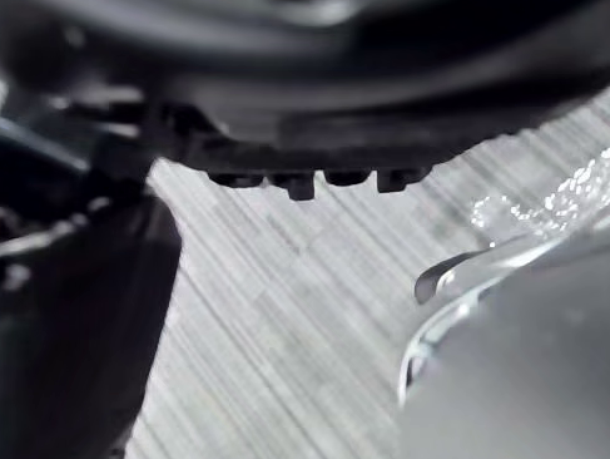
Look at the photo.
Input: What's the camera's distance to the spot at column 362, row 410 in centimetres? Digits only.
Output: 63.7
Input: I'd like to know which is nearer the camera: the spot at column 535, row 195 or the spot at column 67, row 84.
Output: spot at column 67, row 84
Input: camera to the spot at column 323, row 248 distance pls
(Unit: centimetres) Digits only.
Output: 65.7
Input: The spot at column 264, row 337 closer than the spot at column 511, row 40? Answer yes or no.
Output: no
